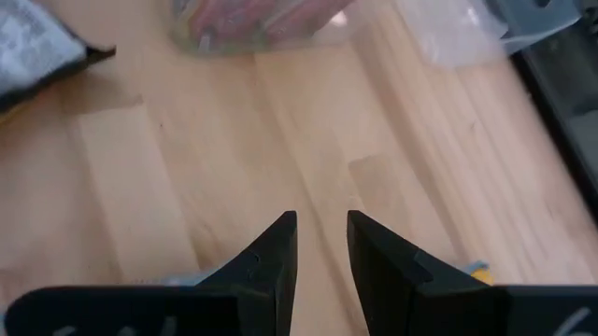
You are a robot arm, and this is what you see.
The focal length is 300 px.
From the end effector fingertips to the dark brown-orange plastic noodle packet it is 0.17 m.
